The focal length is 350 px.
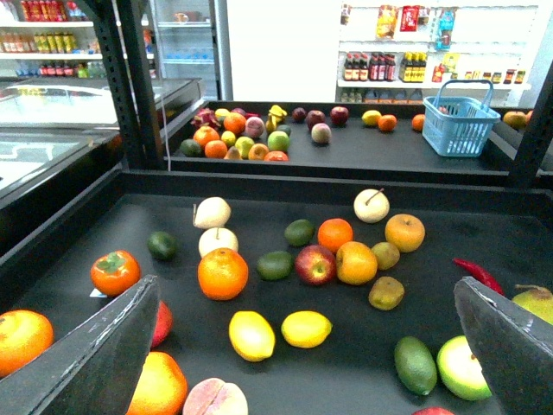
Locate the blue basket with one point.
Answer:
(458,126)

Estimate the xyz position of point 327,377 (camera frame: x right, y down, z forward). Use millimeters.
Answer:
(78, 257, 531)

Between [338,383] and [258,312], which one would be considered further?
[258,312]

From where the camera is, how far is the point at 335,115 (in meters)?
1.813

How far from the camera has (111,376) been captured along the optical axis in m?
0.076

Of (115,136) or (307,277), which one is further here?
(115,136)

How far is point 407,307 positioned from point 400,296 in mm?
35

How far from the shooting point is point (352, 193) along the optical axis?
38.14 inches

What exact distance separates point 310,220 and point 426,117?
102.0cm

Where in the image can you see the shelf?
(364,380)

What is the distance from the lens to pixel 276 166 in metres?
1.080

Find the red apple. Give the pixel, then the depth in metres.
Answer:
(315,264), 0.669 metres

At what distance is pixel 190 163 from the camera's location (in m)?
1.105

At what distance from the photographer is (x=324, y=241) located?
76.7 cm

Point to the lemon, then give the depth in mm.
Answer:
(307,328), 558 mm

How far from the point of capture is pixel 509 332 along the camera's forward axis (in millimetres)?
80

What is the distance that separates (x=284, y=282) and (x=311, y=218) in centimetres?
26.1

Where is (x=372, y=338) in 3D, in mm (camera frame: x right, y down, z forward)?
(165, 217, 588)

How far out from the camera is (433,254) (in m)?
0.780

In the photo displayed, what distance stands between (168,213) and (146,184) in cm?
15.2

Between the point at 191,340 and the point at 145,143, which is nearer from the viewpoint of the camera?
the point at 191,340
